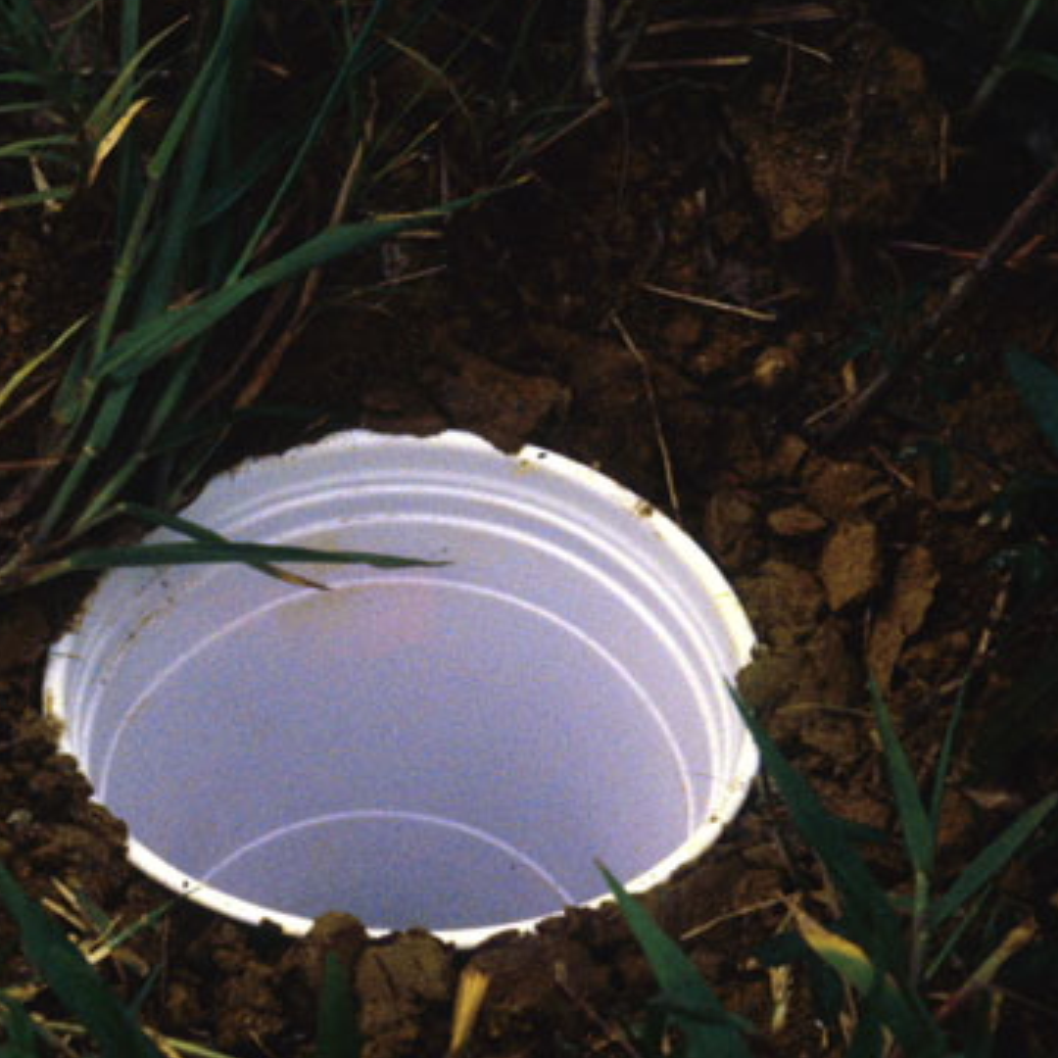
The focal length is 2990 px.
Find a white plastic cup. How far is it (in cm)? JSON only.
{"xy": [415, 692], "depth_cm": 50.1}
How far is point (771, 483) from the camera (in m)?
0.438
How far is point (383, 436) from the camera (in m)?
0.443
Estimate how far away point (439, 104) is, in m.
0.441
